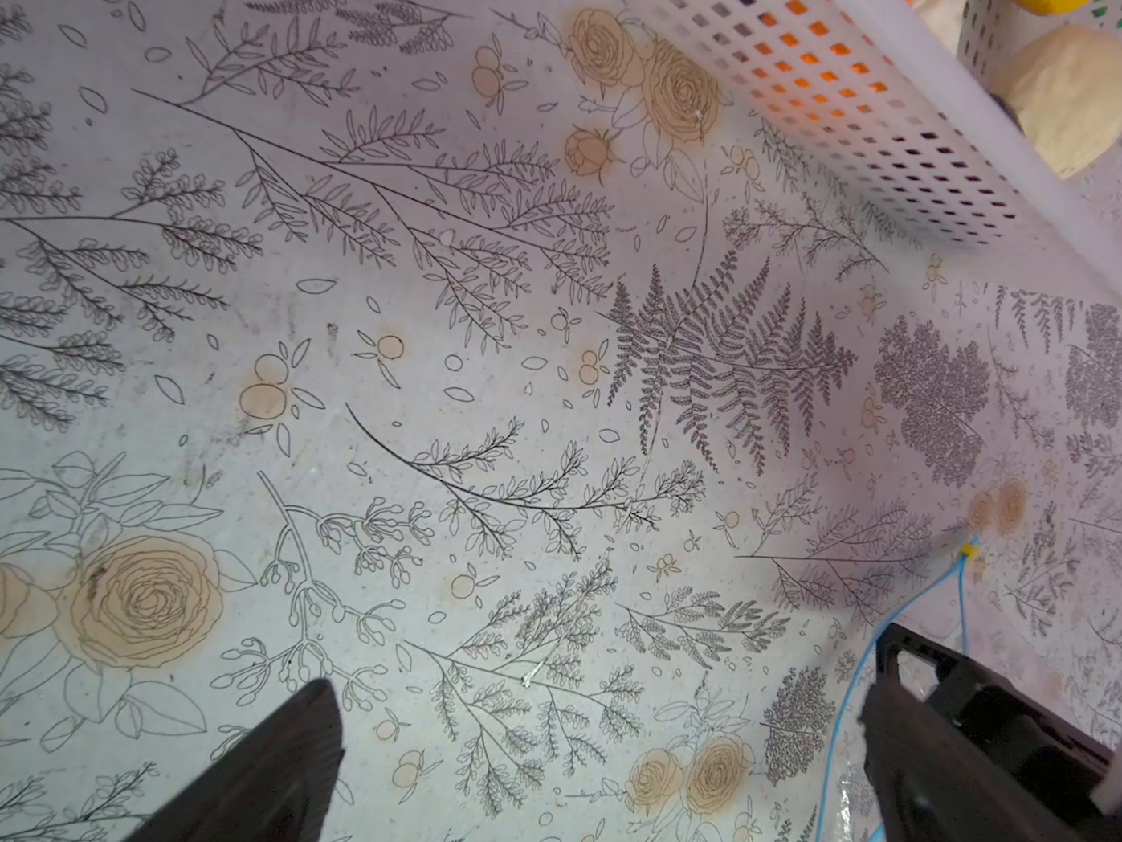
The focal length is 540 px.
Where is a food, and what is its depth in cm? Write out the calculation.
Position in the image: (1065, 84)
Endpoints: (1035, 40), (1114, 141)
Size in pixels = √((1114 - 1035)² + (141 - 40)²) = 128 px
True size ≈ 6.3 cm
Depth = focal length × true size / size in pixels = 540 × 6.3 / 128 = 26.6 cm
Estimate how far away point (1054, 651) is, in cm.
44.9
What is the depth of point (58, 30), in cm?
14.5
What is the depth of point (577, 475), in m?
0.229
